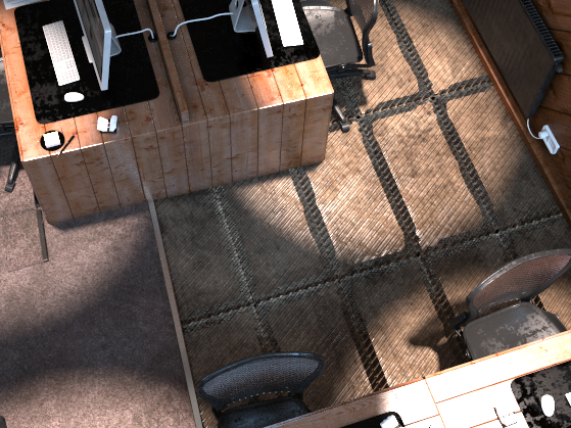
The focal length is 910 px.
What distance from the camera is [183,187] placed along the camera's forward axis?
5483 mm

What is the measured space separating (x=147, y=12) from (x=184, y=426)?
7.76 ft

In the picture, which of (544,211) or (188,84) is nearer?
(188,84)

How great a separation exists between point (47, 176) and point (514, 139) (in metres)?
2.91

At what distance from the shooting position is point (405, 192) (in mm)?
5610

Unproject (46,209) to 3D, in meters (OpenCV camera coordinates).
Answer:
(-1.39, -0.02, 5.26)

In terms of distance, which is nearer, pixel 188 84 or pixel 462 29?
pixel 188 84

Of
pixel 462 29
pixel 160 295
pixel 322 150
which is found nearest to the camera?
pixel 160 295

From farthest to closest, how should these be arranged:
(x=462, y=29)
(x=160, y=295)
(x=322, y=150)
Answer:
(x=462, y=29) > (x=322, y=150) > (x=160, y=295)

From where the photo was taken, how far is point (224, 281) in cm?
530

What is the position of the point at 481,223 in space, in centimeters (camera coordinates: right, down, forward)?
(119, 6, 553)

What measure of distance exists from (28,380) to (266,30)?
231 centimetres

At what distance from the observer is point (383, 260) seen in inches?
212

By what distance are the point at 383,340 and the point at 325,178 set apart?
3.62 ft

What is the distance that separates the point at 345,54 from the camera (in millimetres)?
5508

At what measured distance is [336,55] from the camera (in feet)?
18.1

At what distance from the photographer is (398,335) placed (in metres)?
5.17

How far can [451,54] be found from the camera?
6.12 m

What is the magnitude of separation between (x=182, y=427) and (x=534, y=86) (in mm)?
2848

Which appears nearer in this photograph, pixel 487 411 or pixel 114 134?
pixel 487 411

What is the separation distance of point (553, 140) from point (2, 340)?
3451mm

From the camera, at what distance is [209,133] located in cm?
504

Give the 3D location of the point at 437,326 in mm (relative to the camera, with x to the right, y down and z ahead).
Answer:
(871, 643, 5213)
